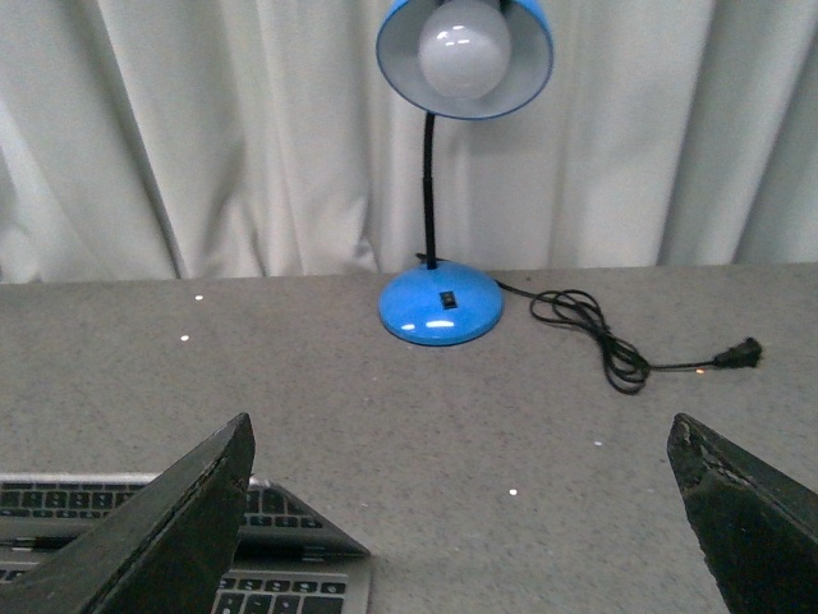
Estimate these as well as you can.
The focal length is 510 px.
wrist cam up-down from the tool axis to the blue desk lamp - up by 4.9 cm
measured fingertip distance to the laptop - 30.0 cm
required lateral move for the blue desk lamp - right
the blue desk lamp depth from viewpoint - 31.9 cm
